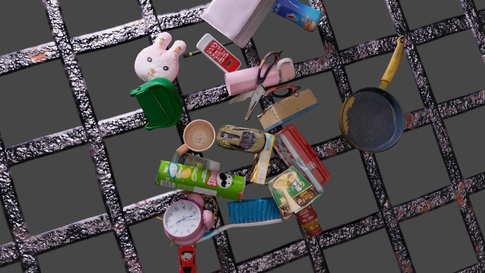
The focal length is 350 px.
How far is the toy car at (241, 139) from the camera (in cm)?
96.2
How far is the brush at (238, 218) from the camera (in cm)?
97.1
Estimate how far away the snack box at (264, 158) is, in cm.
97.5
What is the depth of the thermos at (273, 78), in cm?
99.7
